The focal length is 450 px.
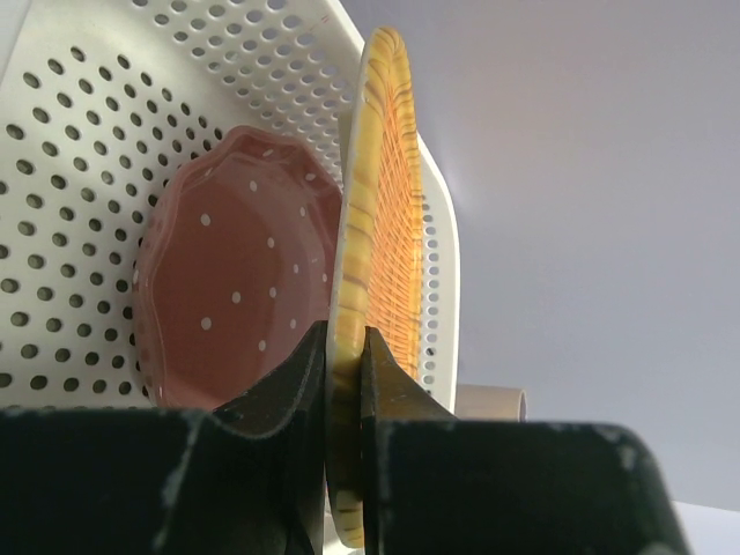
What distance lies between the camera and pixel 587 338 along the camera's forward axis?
49.2 centimetres

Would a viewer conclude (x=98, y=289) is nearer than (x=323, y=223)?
Yes

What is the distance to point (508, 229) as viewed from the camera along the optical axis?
0.383 m

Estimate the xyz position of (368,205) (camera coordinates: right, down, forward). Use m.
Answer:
(0.000, -0.021, 0.125)

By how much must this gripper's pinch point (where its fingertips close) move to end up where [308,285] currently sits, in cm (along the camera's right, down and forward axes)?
(-3.5, -1.5, 16.1)

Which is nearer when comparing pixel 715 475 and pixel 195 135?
pixel 195 135

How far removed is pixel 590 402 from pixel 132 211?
62.5cm

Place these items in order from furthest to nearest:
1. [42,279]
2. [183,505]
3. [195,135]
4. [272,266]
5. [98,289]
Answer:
[272,266]
[195,135]
[98,289]
[42,279]
[183,505]

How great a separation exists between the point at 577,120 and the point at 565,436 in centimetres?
29.8

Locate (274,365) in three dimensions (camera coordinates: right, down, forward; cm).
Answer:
(-5.7, 5.2, 27.4)

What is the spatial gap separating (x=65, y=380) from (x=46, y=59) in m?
0.121

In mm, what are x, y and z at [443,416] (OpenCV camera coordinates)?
(13, 23, 76)

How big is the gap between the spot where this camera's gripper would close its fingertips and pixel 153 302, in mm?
89

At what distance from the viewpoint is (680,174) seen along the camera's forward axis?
0.963ft

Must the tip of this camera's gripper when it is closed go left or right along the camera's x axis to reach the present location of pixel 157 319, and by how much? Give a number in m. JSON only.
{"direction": "left", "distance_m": 0.084}

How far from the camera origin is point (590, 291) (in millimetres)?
422

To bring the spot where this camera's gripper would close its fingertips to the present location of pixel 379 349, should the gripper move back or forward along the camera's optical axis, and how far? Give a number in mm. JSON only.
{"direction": "back", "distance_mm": 32}

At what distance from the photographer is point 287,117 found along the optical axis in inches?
10.46

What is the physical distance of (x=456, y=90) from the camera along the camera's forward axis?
28.8 cm

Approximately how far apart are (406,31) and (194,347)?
0.697 feet

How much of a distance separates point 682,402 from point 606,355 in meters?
0.142

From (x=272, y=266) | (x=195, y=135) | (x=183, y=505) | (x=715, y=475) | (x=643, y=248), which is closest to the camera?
(x=183, y=505)

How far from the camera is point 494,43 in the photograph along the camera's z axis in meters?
0.256

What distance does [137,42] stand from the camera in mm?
196

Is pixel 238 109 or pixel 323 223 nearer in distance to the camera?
pixel 238 109

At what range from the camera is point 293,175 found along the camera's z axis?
0.947ft

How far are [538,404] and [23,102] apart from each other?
68.6 centimetres
